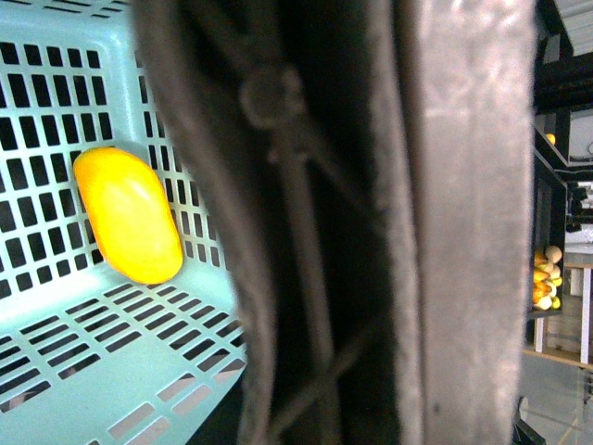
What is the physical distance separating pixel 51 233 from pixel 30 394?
118 millimetres

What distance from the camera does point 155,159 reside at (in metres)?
0.304

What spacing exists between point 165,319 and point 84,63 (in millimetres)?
194

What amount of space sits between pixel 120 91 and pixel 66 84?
0.125 feet

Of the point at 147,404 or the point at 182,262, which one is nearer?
the point at 147,404

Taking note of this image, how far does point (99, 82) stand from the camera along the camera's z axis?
276 millimetres

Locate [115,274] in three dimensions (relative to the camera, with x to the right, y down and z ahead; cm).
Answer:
(-15.5, 4.1, 31.6)

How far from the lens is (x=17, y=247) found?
0.262 m

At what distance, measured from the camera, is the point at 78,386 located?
0.217m

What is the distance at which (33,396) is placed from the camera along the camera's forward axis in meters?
0.210

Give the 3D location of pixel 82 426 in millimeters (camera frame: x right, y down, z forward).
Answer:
(-112, 104, 192)

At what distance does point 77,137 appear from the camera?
0.269m

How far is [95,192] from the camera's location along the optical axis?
25.5cm

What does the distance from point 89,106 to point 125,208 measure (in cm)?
8.2

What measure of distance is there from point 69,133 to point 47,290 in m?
0.120

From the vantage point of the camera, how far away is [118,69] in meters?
0.280

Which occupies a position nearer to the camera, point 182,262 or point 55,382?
point 55,382

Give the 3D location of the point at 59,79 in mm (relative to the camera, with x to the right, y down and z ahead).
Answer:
(-165, -103, 255)

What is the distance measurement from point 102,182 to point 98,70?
8.8cm

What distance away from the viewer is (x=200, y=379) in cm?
22.2
